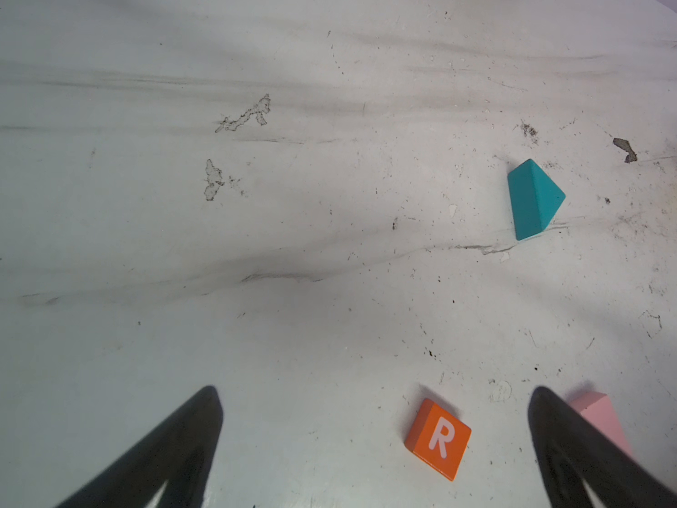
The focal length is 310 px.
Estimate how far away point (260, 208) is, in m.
0.21
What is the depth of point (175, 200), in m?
0.20
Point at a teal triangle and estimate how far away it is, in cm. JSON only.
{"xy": [533, 199], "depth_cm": 24.2}
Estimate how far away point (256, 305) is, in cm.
19.4
